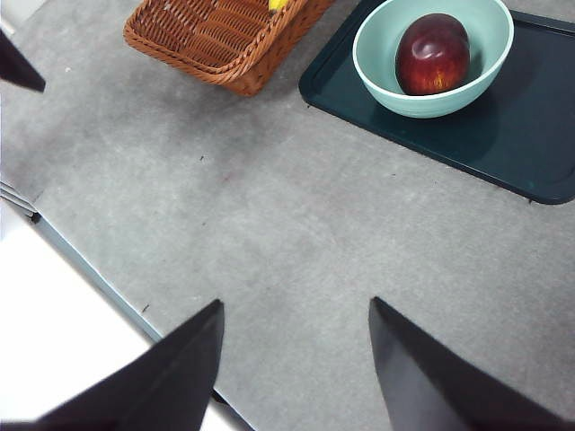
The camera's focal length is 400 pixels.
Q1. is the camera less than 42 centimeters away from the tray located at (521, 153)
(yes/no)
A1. Yes.

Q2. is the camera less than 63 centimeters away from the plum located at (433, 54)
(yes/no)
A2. Yes.

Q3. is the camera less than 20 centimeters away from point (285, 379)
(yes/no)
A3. No.

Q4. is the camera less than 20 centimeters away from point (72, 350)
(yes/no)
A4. No.

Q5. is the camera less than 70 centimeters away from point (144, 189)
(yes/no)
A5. Yes.

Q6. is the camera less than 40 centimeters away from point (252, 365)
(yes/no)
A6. Yes.

